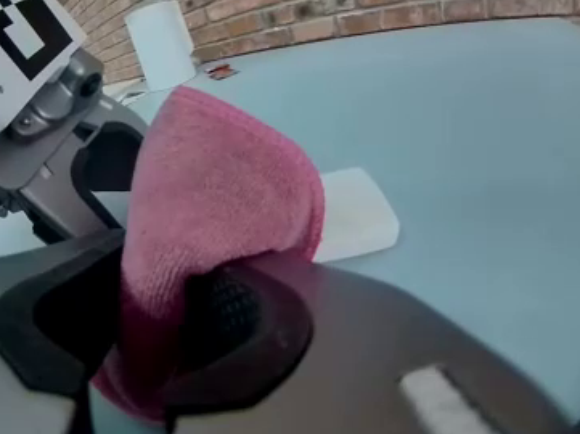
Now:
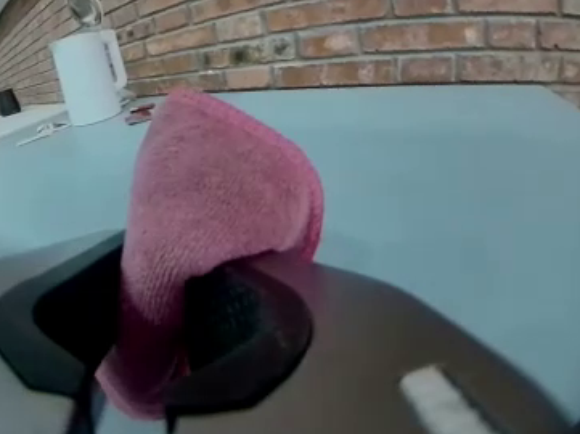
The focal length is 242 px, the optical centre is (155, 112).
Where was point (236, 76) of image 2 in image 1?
[302, 29]
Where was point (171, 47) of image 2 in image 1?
[233, 10]
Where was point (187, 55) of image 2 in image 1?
[251, 16]
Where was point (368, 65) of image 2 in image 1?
[417, 8]
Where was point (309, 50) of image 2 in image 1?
[366, 0]
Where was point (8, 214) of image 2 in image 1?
hidden
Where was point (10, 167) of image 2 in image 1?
hidden
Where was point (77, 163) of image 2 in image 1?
hidden
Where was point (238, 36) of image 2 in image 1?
out of view
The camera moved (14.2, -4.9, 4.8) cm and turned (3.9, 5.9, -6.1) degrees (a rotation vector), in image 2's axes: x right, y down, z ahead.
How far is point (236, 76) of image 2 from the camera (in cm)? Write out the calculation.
Match in image 1: (302, 29)
Lens distortion: too large to triangulate
Depth by eye ≈ 54.1 cm
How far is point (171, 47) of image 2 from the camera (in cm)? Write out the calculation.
Match in image 1: (233, 10)
Lens distortion: too large to triangulate
Depth by eye ≈ 64.1 cm
